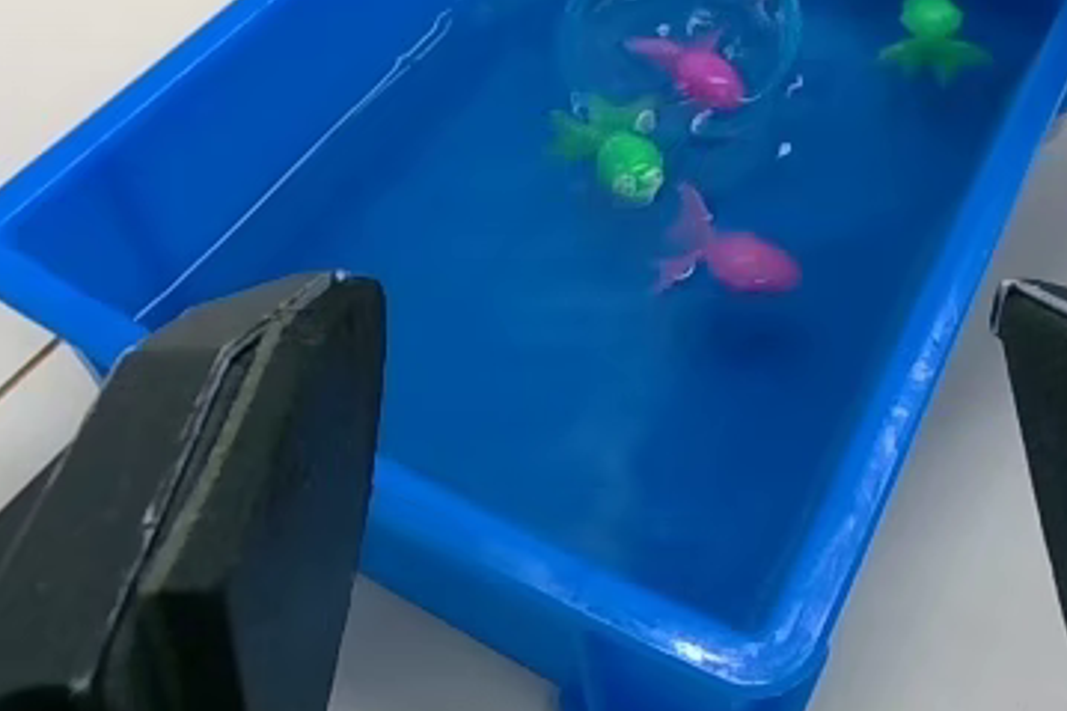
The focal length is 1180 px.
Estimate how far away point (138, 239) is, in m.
0.28
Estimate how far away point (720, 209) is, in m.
0.32
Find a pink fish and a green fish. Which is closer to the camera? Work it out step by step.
Pink fish: at (741, 263), depth ≈ 30.2 cm
Green fish: at (934, 49), depth ≈ 36.6 cm
Comparison: 30.2 < 36.6
Closer: pink fish
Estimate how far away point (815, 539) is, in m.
0.19
